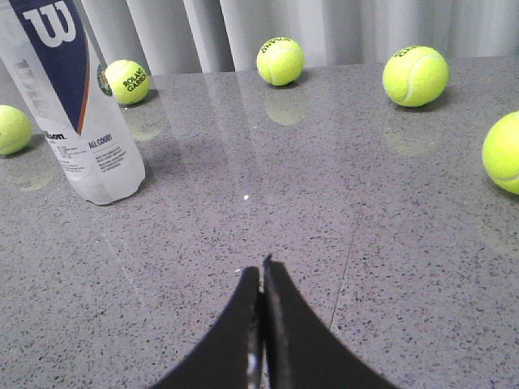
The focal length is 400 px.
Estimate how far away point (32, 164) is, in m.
0.530
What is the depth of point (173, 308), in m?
0.288
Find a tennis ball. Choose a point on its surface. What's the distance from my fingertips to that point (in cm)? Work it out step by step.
Where the fingertips would meet: at (267, 294), depth ≈ 11.7 cm
Tennis ball: at (415, 77), depth ≈ 42.5 cm
Forward = object depth − fingertip depth = 42.5 − 11.7 = 30.8 cm
Right of the fingertips ≈ 16.5 cm
Down from the fingertips ≈ -14.6 cm
Distance = √(forward² + right² + down²) = √(30.8² + 16.5² + (-14.6)²) = 37.9 cm
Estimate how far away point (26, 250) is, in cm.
37.9
